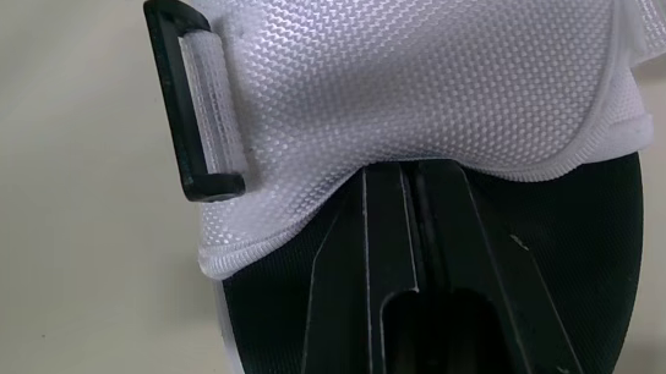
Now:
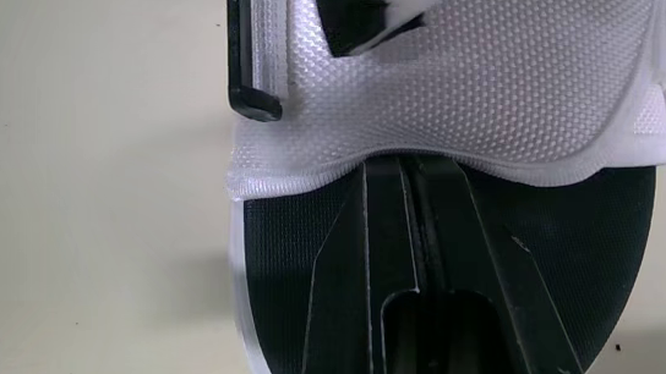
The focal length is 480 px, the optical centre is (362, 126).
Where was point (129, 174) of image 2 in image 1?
[105, 197]
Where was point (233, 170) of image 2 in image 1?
moved
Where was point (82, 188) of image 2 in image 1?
[59, 215]
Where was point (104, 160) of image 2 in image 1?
[80, 185]
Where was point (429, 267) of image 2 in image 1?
on the gripper
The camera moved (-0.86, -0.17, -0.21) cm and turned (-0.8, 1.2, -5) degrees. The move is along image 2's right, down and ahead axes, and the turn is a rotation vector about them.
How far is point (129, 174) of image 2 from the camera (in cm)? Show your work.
Match in image 1: (105, 197)
Lens distortion: small
Corrected for the turn = (105, 197) rotated by (0.8, -1.2, 5) degrees = (87, 168)
Shift in x = 87 − 129 = -42 px
Pixels from centre = 87 − 362 = -275 px
Depth = (focal length × move right − pixels from centre × move ahead) ÷ shift = (480 × (-0.86) − (-275) × (-0.21)) ÷ (-42) = (-412.8 − 57.75) ÷ (-42) = -470.55 ÷ (-42) = 11.2 cm
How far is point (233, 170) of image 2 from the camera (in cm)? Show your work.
Match in image 1: it moved, so can't triangulate
Estimated depth ≈ 10.0 cm
